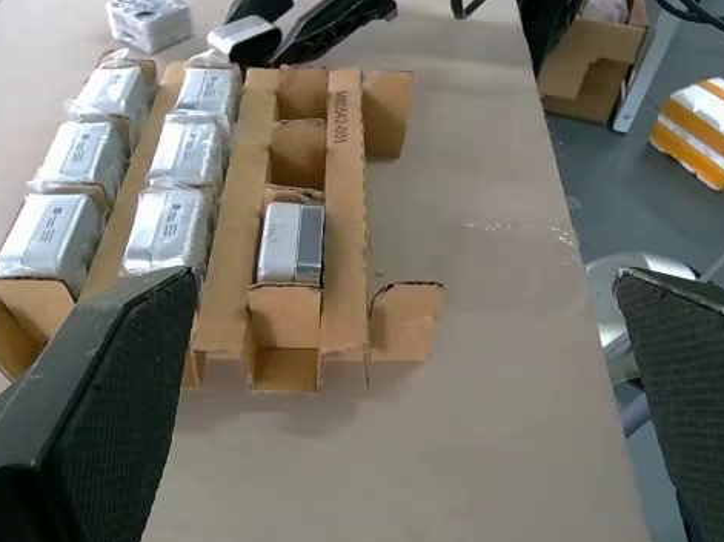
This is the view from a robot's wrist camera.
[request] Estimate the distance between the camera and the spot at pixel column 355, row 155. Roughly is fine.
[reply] 264mm.
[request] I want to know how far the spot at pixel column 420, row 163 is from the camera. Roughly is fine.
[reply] 319mm.
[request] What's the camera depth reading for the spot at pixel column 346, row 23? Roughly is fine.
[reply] 358mm.
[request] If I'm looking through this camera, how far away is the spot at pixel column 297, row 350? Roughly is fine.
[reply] 239mm.
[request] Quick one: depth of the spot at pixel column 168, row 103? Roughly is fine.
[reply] 291mm.
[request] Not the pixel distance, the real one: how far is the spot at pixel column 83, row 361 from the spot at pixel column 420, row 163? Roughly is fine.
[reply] 267mm.
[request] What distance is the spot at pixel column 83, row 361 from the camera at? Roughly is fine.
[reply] 68mm.
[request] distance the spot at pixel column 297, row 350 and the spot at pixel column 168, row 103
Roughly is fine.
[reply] 143mm.
